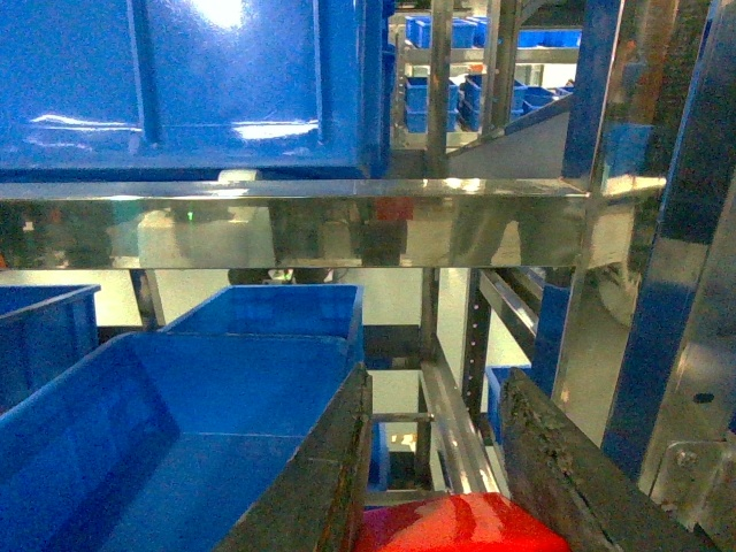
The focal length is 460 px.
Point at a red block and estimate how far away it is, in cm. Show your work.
Location: (460, 527)
Edges: (362, 522), (541, 522)
Apparent size = 541 - 362 = 179 px
True size ≈ 2.9 cm
Depth = focal length * true size / apparent size = 460 * 2.9 / 179 = 7.5 cm
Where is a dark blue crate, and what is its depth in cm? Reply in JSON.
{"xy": [174, 426], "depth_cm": 69.0}
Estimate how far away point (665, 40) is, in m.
0.197
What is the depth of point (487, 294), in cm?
85.6
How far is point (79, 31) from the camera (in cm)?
25.6
